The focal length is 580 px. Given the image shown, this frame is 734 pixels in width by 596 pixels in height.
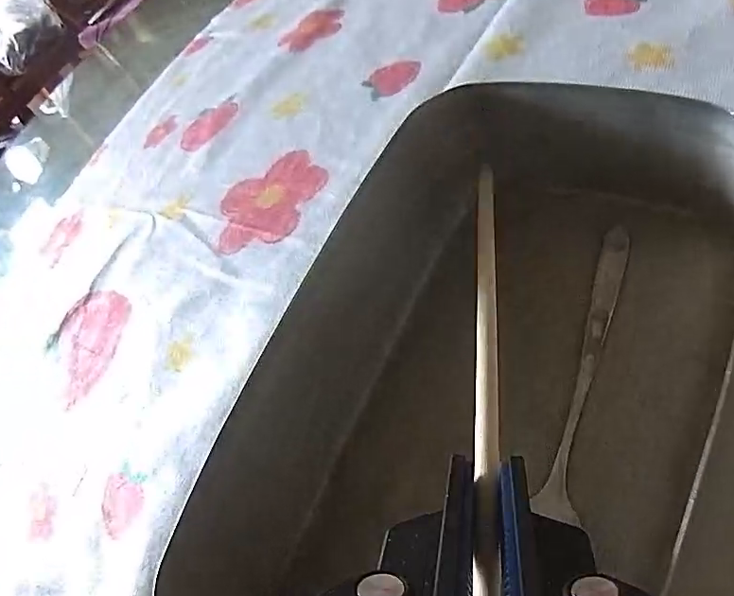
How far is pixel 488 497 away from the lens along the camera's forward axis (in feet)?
0.369

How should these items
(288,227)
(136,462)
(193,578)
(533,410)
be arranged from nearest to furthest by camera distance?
(193,578) → (533,410) → (136,462) → (288,227)

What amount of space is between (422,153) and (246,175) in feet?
0.502

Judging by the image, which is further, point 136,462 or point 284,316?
point 136,462

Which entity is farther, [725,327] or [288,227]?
[288,227]

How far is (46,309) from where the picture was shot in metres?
0.358

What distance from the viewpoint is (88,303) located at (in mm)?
334

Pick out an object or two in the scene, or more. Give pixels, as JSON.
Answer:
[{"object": "chopstick", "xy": [486, 300]}]

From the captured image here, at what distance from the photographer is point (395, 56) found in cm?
33.3

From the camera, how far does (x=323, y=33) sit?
0.396 m

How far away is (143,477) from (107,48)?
0.676 metres

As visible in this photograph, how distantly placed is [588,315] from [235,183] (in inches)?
8.60

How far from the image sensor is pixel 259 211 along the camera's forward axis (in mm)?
299

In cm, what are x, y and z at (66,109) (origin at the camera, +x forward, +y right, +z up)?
(61.8, -37.5, 22.8)

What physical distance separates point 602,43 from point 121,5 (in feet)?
4.737

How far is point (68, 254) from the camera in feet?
1.264

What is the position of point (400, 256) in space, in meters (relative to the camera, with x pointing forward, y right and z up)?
(0.209, 0.012, 0.015)

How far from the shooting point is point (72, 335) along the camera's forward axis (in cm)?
32.4
